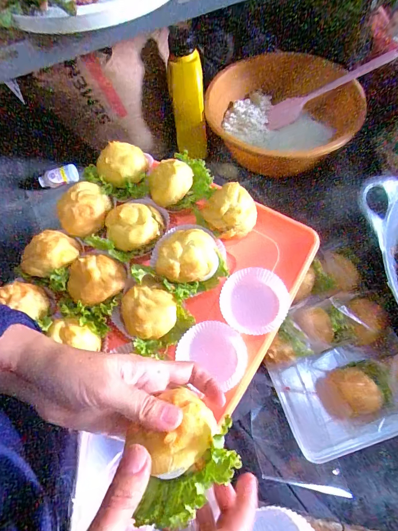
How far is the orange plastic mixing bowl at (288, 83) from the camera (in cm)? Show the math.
Endpoints: (204, 114), (366, 114)
Actual size ≈ 32.2 cm
Size in pixels = 366 - 204 = 162 px
Focal length ≈ 310 px
Distance from the camera = focal length * actual size / size in pixels = 310 * 32.2 / 162 = 61.6 cm
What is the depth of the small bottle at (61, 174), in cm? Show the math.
Endpoints: (38, 182), (78, 172)
Actual size ≈ 8.6 cm
Size in pixels = sqrt((78 - 38)^2 + (182 - 172)^2) = 41 px
Distance from the camera = focal length * actual size / size in pixels = 310 * 8.6 / 41 = 65.0 cm
